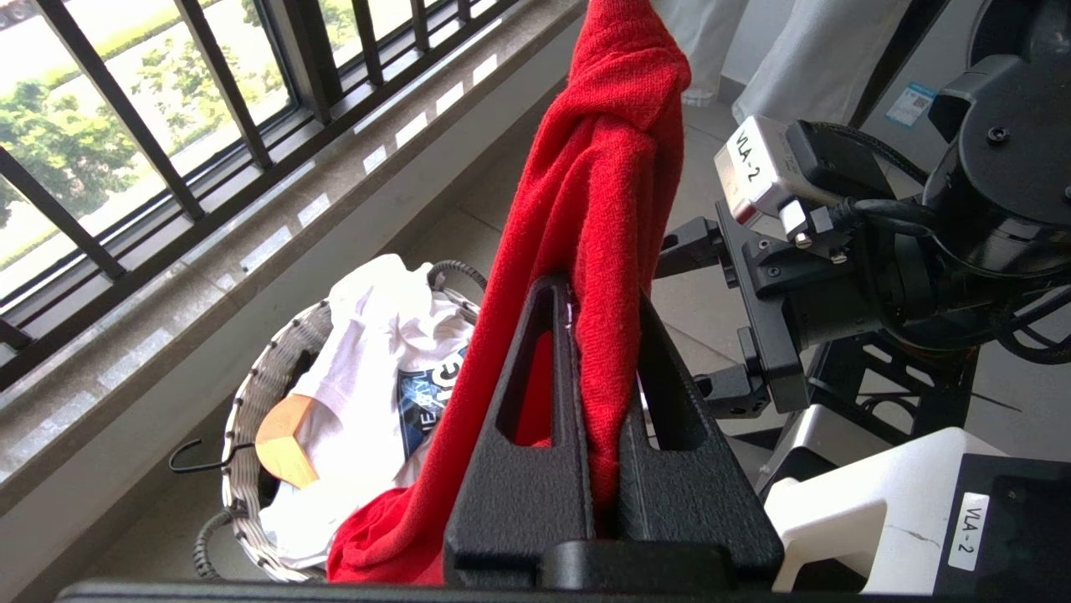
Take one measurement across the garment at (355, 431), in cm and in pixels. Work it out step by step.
Physical size ~ 37.5 cm
Edge pixels: (303, 566), (420, 267)
Size in pixels = sqrt((420 - 303)**2 + (566 - 267)**2) = 321 px
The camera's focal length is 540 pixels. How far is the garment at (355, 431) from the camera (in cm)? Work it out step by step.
Distance = focal length * physical size / size in pixels = 540 * 37.5 / 321 = 63.1 cm
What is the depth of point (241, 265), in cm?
82.0
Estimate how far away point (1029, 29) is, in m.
1.063
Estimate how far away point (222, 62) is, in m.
0.699
